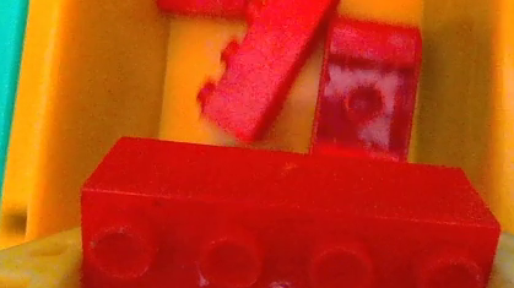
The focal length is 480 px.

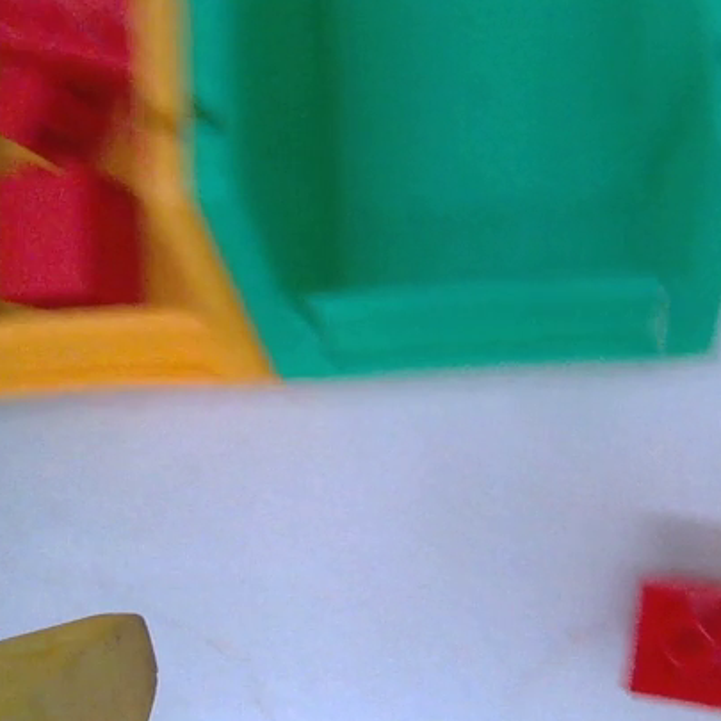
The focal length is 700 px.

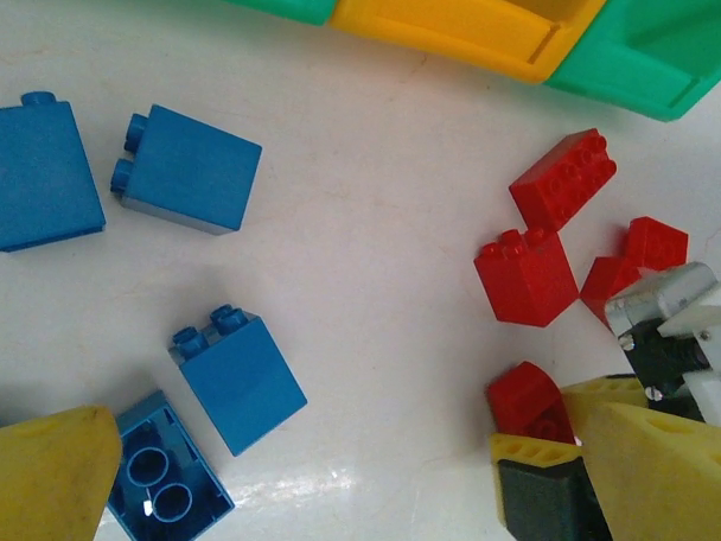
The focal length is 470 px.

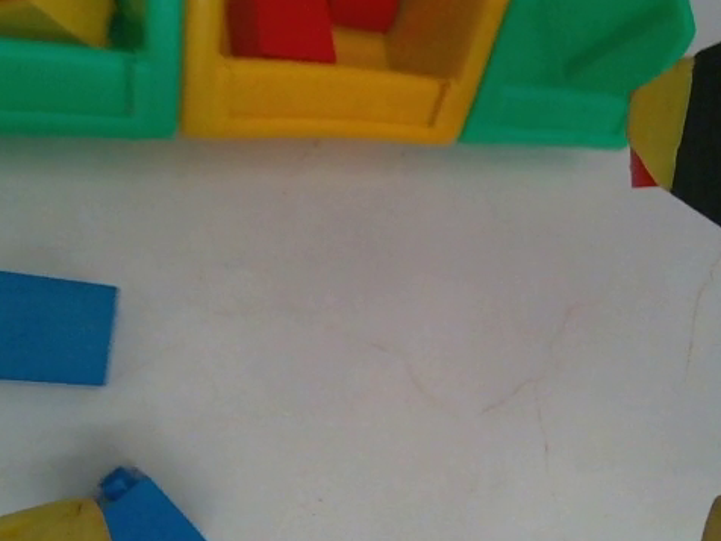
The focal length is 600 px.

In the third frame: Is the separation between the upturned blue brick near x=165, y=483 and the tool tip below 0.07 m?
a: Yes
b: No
b: No
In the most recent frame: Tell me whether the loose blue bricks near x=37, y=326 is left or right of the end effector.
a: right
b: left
b: left
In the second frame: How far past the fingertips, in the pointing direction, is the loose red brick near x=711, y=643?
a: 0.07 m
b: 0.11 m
a: 0.07 m
